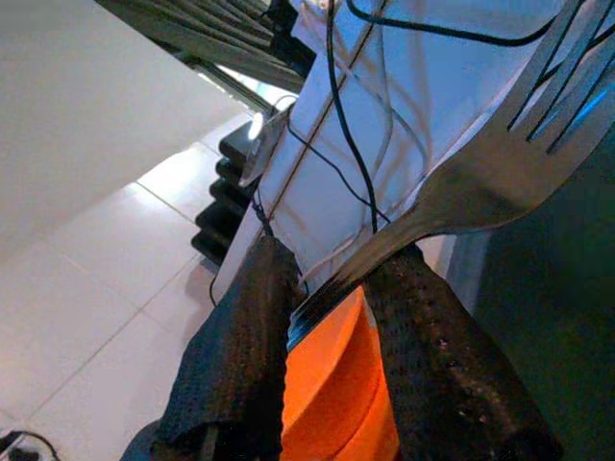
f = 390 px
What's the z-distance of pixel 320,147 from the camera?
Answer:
Around 55.3 cm.
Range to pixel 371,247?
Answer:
Around 9.0 cm.
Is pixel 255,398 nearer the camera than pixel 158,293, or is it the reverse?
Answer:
Pixel 255,398.
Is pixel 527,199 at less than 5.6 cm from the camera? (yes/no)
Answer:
No.
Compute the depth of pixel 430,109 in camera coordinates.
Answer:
Around 46.6 cm.
